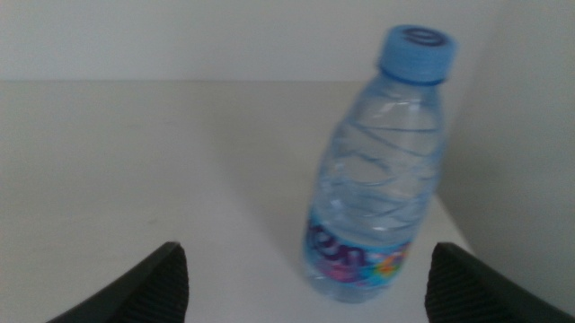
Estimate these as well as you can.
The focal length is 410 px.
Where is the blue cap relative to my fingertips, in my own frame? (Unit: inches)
1.8 inches to the right, 2.1 inches up, 2.8 inches forward
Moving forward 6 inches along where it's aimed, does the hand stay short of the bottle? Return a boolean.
False
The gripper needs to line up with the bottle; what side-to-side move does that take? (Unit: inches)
1.5 inches to the right
